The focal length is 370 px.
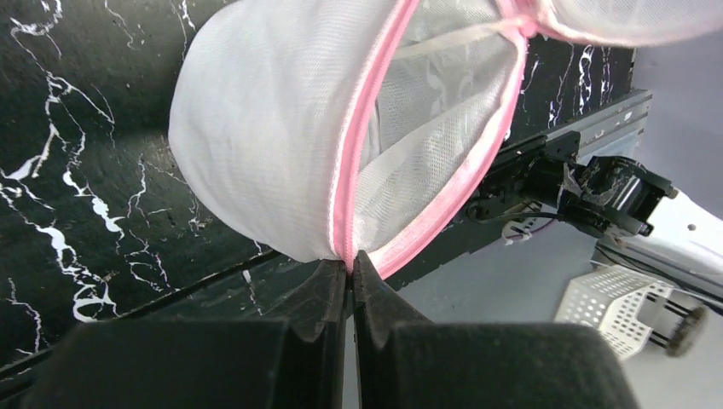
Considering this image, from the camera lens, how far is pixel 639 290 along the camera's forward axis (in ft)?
2.280

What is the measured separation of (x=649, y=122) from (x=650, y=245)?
348 mm

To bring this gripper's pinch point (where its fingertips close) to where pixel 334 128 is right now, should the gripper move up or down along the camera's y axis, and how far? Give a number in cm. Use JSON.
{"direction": "up", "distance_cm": 4.3}

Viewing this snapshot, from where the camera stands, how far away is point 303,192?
0.126 m

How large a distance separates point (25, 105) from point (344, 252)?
22.8 cm

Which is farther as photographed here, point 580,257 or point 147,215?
point 580,257

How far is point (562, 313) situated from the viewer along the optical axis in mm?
723

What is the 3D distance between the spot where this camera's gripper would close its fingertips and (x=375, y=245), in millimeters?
26

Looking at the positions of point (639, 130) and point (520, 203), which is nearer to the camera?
point (520, 203)

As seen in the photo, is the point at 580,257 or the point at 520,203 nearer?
the point at 520,203

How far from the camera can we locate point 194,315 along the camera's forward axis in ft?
1.079

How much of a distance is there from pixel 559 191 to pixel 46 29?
1.624 ft

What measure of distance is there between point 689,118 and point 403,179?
0.627m

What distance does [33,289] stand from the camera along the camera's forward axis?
0.254 metres

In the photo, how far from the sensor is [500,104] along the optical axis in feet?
0.647

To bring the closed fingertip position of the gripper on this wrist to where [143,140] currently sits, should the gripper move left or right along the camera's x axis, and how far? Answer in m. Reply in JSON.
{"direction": "left", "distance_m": 0.145}

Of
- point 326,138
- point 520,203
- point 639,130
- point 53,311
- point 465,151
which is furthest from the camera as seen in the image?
point 639,130

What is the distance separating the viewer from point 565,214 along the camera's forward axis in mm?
438

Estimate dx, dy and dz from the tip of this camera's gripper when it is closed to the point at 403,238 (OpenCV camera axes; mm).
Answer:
(26, -3, 27)

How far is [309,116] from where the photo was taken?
0.407ft

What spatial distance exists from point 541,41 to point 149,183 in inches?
17.17

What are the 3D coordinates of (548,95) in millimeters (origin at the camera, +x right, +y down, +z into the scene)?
(248, -145, 469)

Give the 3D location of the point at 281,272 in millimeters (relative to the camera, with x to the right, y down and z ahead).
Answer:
(-71, 63, 360)

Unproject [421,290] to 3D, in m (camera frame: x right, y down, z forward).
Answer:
(0.087, 0.107, 0.480)

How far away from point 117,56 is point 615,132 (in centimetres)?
67.9

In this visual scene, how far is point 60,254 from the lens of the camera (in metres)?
0.255

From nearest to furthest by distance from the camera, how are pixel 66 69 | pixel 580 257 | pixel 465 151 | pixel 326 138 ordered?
pixel 326 138 < pixel 465 151 < pixel 66 69 < pixel 580 257
